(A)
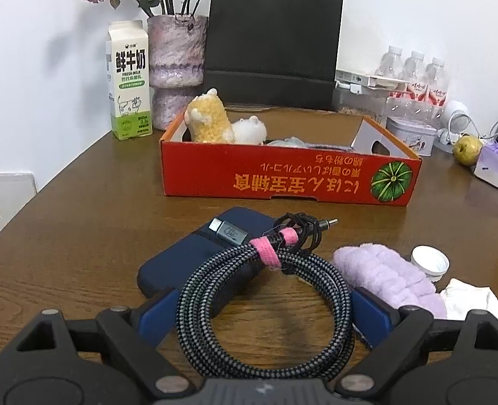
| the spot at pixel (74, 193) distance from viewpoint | 38.3 centimetres |
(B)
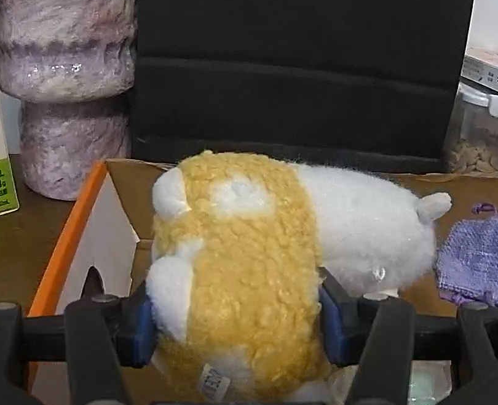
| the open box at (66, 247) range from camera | 20.8 centimetres |
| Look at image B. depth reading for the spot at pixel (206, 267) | 12.4 centimetres |
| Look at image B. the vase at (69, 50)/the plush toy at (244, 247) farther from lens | the vase |
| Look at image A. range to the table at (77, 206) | 35.4 centimetres |
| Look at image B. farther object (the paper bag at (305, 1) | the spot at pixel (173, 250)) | the paper bag at (305, 1) |
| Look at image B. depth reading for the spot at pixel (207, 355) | 11.4 centimetres |
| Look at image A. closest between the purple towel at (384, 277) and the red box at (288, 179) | the purple towel |
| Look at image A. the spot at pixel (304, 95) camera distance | 58.7 centimetres |
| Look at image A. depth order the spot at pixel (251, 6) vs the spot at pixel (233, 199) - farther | the spot at pixel (251, 6) |
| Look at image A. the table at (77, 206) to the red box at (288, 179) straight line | 26.4 centimetres |
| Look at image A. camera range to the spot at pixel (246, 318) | 22.6 centimetres |
